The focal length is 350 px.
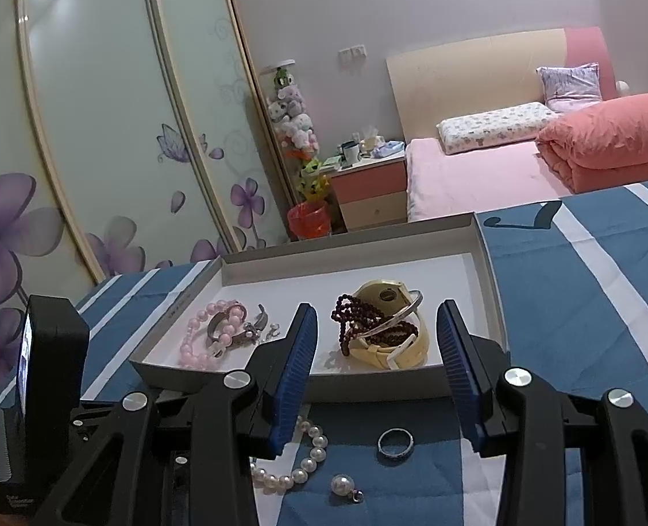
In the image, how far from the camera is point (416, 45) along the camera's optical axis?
5.828ft

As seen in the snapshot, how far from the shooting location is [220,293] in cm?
43.8

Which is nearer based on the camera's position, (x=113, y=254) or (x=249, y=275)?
(x=249, y=275)

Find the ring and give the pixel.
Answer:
(394, 444)

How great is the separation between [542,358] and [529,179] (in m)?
1.162

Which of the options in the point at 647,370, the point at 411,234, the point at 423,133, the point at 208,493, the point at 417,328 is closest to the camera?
the point at 208,493

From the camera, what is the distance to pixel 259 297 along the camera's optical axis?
39.7cm

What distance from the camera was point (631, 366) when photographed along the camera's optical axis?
15.2 centimetres

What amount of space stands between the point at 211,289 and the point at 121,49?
4.278ft

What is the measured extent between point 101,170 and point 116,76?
40.5cm

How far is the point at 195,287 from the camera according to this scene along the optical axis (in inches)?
16.06

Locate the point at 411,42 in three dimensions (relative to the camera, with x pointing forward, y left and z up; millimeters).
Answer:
(1777, -490, 1312)

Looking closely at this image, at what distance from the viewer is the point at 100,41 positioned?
3.186ft

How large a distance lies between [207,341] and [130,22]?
5.017 feet

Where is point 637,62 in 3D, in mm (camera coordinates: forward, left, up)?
(1346, -2029, 1280)

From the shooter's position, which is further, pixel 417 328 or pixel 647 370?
pixel 417 328

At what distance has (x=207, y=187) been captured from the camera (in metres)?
1.617

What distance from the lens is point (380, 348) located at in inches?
9.22
